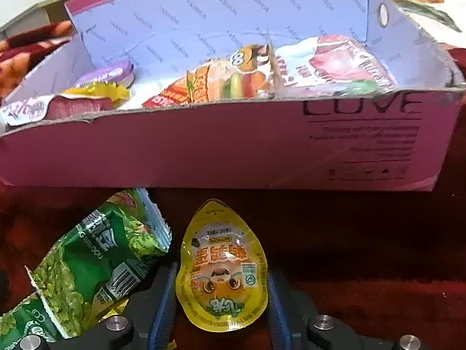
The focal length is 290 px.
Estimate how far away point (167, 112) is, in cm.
9.9
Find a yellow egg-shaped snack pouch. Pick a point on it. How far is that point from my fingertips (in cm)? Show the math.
Where the fingertips would meet: at (224, 273), depth ≈ 12.9 cm
Yellow egg-shaped snack pouch: at (222, 277), depth ≈ 10.6 cm
Forward = object depth - fingertip depth = 10.6 - 12.9 = -2.3 cm
Right of the fingertips ≈ -0.1 cm
Down from the fingertips ≈ -0.5 cm
Distance = √(forward² + right² + down²) = √((-2.3)² + (-0.1)² + (-0.5)²) = 2.4 cm
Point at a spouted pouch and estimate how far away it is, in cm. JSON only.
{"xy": [31, 112], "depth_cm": 13.4}
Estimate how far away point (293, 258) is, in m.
0.114
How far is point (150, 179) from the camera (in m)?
0.134
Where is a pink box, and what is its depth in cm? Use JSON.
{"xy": [174, 158], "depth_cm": 11.9}
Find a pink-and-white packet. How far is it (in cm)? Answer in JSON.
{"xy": [335, 69], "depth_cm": 12.1}
